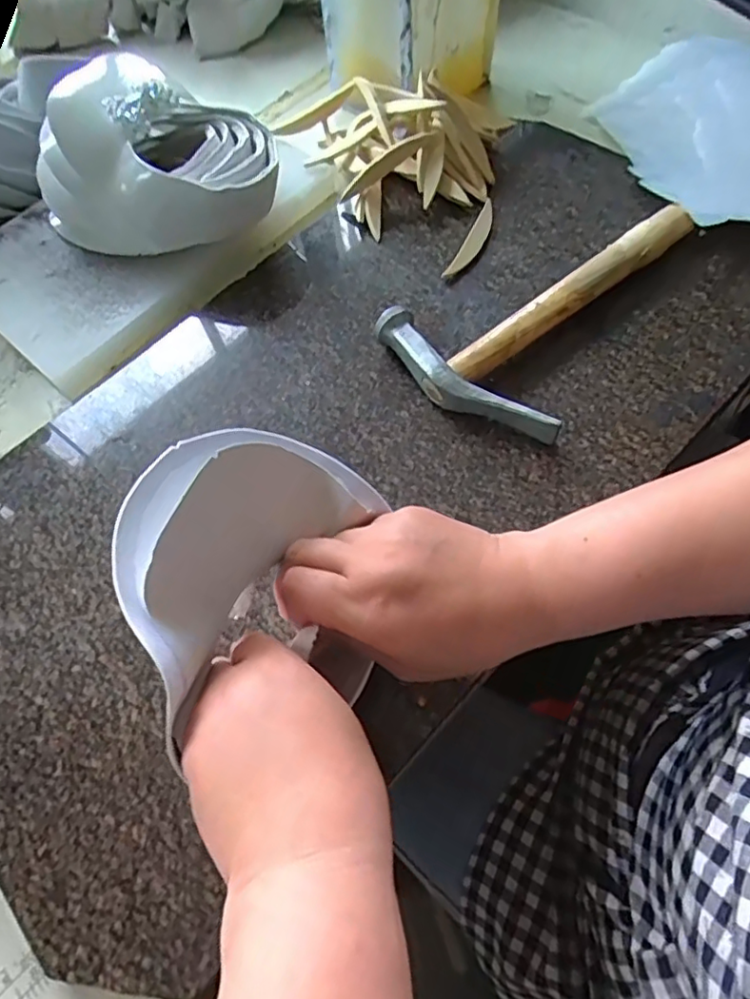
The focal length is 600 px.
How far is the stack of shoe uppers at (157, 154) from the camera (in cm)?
47.2
